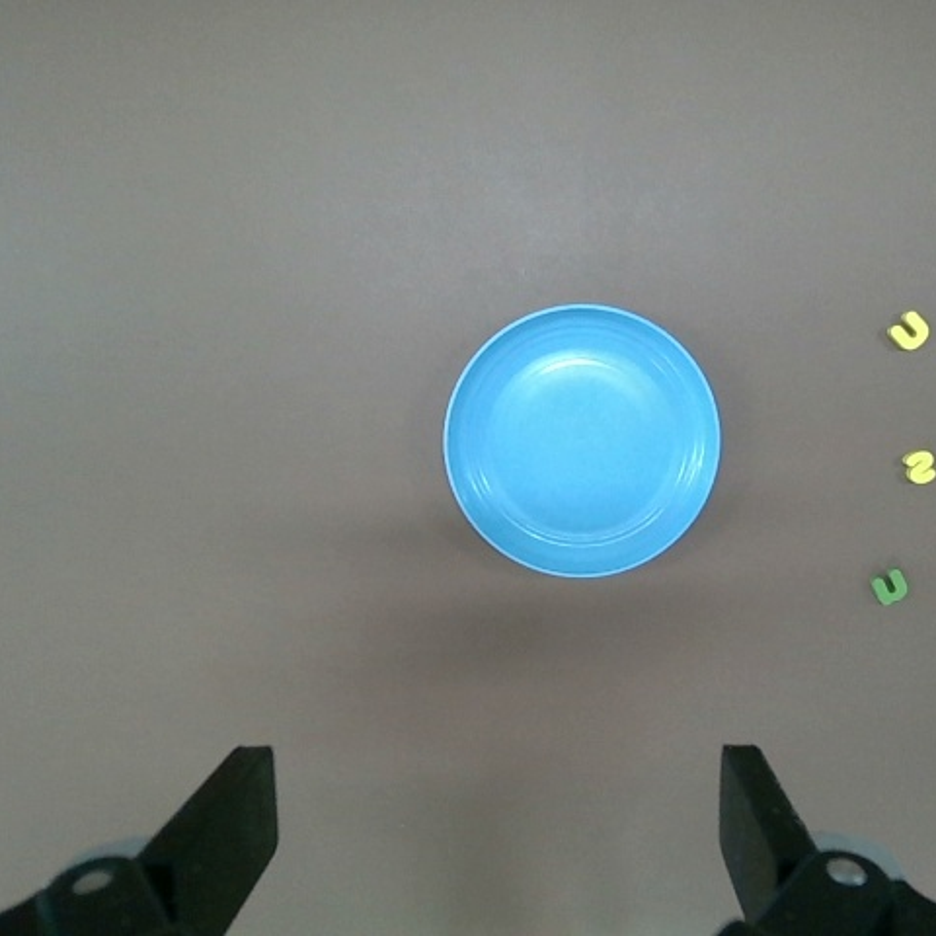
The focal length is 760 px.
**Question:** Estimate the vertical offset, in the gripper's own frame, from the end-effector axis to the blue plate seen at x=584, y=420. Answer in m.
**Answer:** The up/down move of the end effector in its own frame that lines it up with the blue plate seen at x=584, y=420 is 0.069 metres up.

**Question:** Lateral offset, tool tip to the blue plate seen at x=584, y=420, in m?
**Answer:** Seen from the wrist camera, the blue plate seen at x=584, y=420 is offset from the fingertips by 0.036 metres right.

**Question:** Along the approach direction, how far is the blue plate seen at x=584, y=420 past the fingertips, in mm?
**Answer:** Ignoring sideways offset, the blue plate seen at x=584, y=420 is ahead of the fingertips along the tool axis by 402 millimetres.

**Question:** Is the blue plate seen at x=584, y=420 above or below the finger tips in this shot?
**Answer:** The blue plate seen at x=584, y=420 appears above the finger tips in the shot.

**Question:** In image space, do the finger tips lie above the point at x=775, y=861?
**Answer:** Yes.

